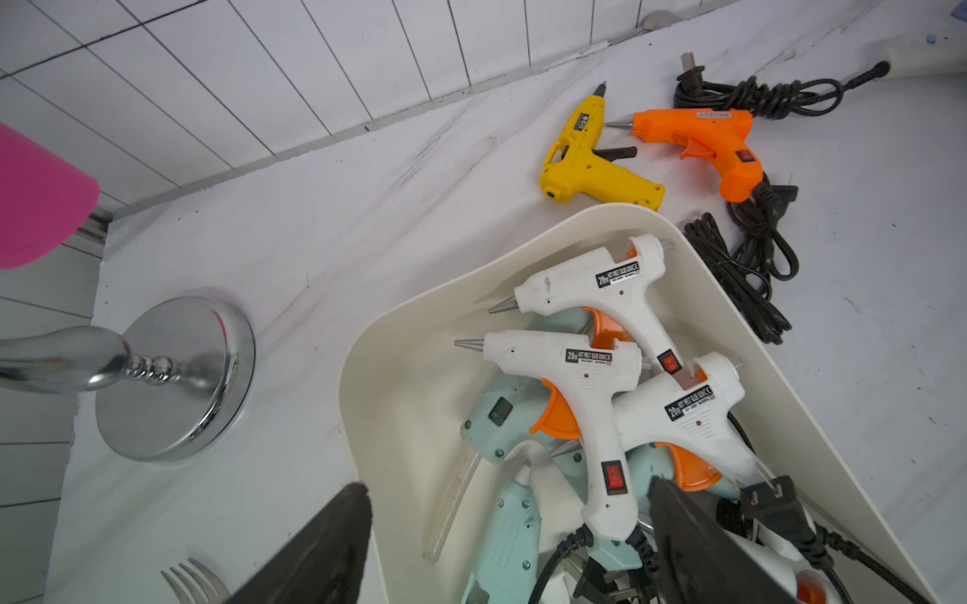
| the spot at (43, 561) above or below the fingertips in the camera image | below |
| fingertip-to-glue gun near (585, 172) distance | 273 mm |
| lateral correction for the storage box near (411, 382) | left |
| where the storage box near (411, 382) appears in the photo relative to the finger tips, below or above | above |
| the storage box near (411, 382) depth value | 294 mm |
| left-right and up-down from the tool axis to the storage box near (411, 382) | 75 mm to the left and 103 mm down |
